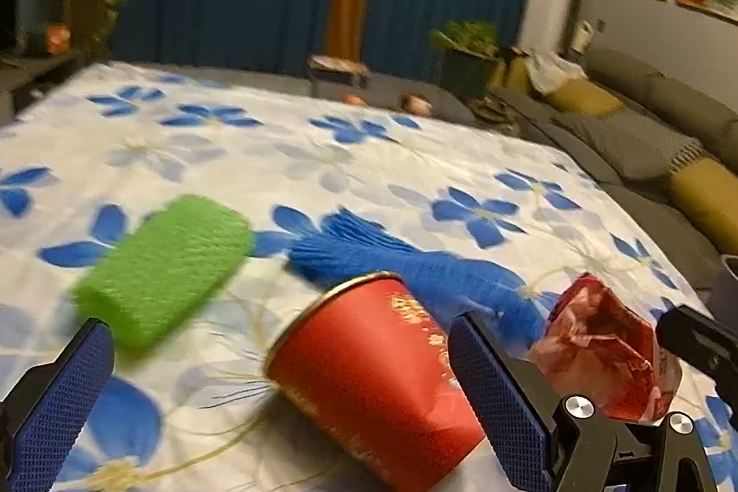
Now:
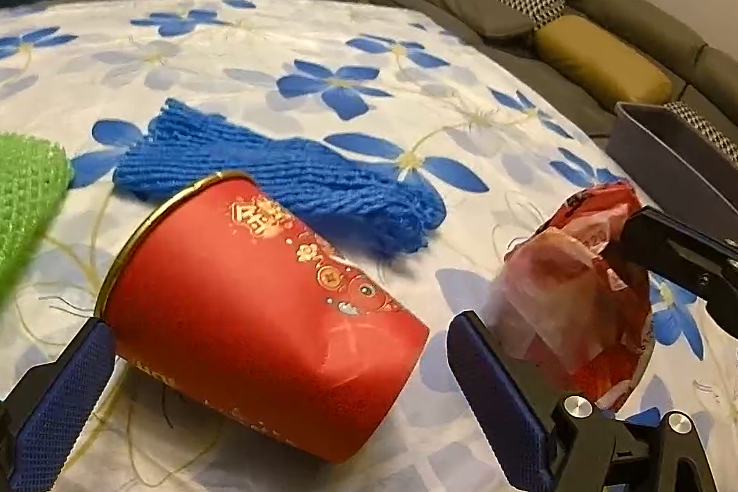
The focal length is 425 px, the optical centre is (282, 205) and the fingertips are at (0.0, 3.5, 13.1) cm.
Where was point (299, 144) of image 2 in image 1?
[442, 259]
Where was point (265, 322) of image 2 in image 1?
[395, 382]
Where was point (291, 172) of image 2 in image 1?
[433, 280]
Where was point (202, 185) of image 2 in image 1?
[369, 278]
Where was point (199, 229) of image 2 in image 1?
[362, 308]
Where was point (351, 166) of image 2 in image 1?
[480, 286]
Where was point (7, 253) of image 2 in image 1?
[196, 291]
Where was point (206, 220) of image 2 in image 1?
[368, 303]
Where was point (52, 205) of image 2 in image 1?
[234, 265]
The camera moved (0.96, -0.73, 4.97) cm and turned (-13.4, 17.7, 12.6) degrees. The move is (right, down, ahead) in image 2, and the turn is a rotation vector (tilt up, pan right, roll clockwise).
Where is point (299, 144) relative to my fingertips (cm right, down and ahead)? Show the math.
In image 1: (442, 259)
Lens distortion: small
Without the rotation = (442, 259) rotated by (13.4, -17.7, -12.6) degrees = (301, 139)
Parallax in y = 139 - 144 = -5 px, too small to triangulate
Depth ≈ 23.3 cm
Right of the camera = (x - centre x) · depth / focal length = (299 - 282) · 23.3 / 425 = 0.9 cm
Down from the camera = (y - centre y) · depth / focal length = (144 - 205) · 23.3 / 425 = -3.3 cm
From the fingertips = (right, down, depth) - fingertips = (0.9, -3.3, 23.3) - (0.0, 3.5, 13.1) = (0.9, -6.8, 10.2) cm
Between the fingers? no
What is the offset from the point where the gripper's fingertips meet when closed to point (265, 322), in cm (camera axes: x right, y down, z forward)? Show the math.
In image 1: (395, 382)
Lens distortion: too large to triangulate
Depth ≈ 10.5 cm
Right of the camera = (x - centre x) · depth / focal length = (265 - 282) · 10.5 / 425 = -0.4 cm
Down from the camera = (y - centre y) · depth / focal length = (322 - 205) · 10.5 / 425 = 2.9 cm
From the fingertips = (right, down, depth) - fingertips = (-0.4, 2.9, 10.5) - (0.0, 3.5, 13.1) = (-0.4, -0.6, -2.6) cm
Between the fingers? maybe
